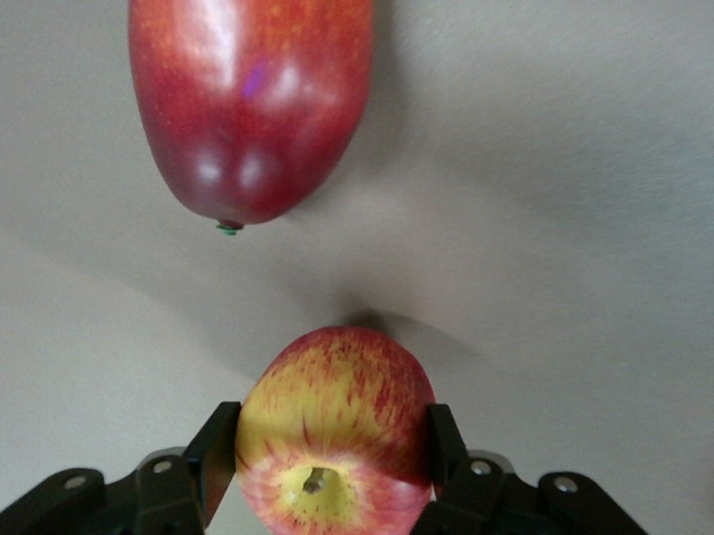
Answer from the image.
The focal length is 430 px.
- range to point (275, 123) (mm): 109
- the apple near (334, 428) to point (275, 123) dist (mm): 89
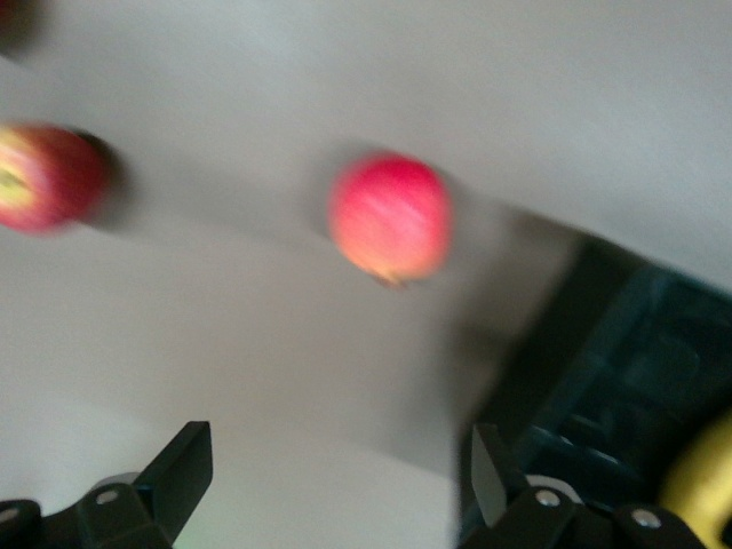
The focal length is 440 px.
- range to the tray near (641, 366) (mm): 353
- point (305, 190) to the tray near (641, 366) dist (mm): 299
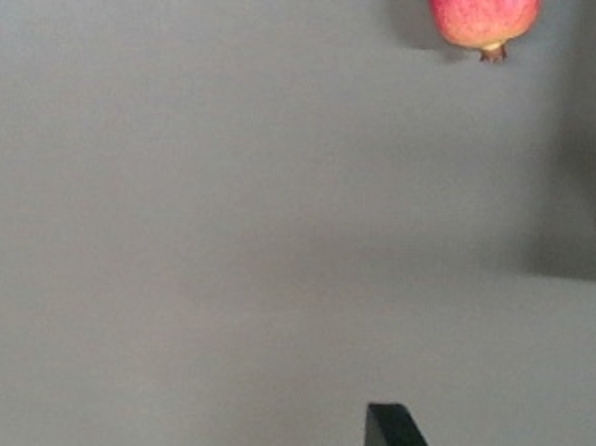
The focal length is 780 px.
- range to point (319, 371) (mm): 698
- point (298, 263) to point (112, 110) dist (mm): 203
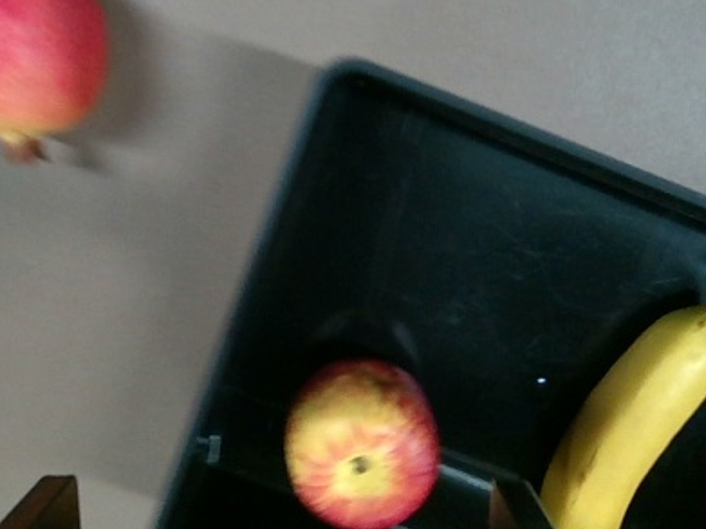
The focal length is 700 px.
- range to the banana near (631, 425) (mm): 328
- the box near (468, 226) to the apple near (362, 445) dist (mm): 115
